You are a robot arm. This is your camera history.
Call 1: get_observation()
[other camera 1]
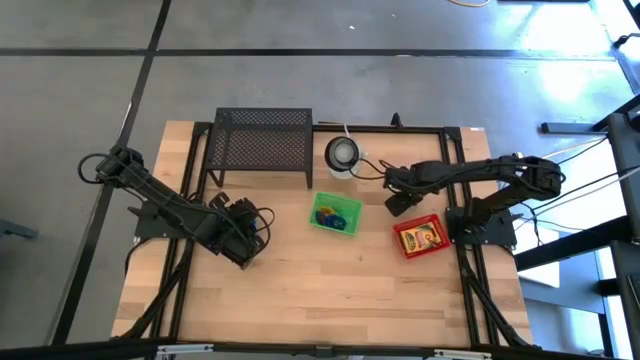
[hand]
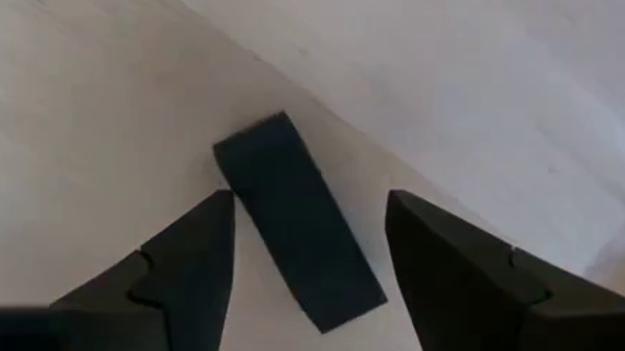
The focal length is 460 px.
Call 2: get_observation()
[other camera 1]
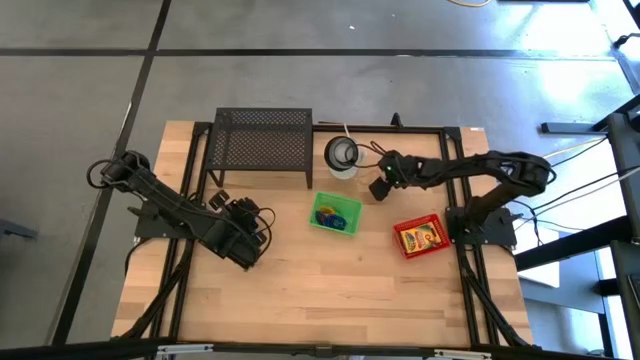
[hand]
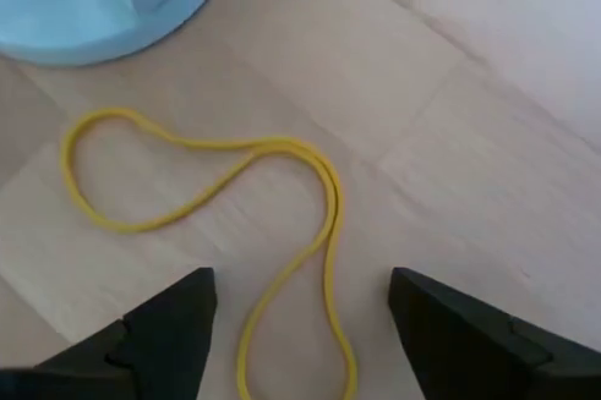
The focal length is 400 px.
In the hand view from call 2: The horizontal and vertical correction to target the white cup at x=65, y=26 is 6.7 cm to the left and 6.7 cm up.
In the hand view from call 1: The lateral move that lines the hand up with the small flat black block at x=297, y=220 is 0.5 cm to the left.
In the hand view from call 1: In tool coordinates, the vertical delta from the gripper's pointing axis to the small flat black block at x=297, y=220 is 0.4 cm down.
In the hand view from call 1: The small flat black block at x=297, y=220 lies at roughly 11.3 cm from the camera.
